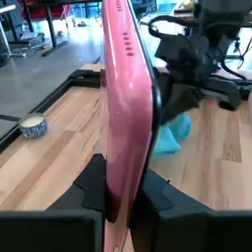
Would you say the small white bowl at (x=34, y=124) lies more than 110 centimetres from where the camera is?
a. Yes
b. No
b
Work out how far the phone at (x=124, y=98) is from the camera's viewpoint.
a. 2.6 centimetres
b. 5.5 centimetres
c. 11.7 centimetres
d. 1.2 centimetres
b
the depth at pixel (x=67, y=22)?
a. 473.5 centimetres
b. 939.4 centimetres
c. 1864.0 centimetres
a
Pixel (x=249, y=56) vs pixel (x=114, y=52): is the first one farther from the camera?
a. No
b. Yes
b
depth from camera for pixel (x=20, y=157)
a. 21.3 centimetres
b. 44.1 centimetres
b
From this vantage point, how far off is pixel (x=114, y=29)?
a. 14.0 centimetres
b. 26.0 centimetres
c. 48.3 centimetres
d. 7.5 centimetres
d
Estimate how far from the lens pixel (x=53, y=152) is.
a. 45.2 centimetres
b. 4.3 centimetres
c. 20.6 centimetres
d. 9.4 centimetres
a
Range to pixel (x=40, y=91)?
a. 769.8 centimetres
b. 1304.6 centimetres
c. 268.1 centimetres
d. 454.3 centimetres
c
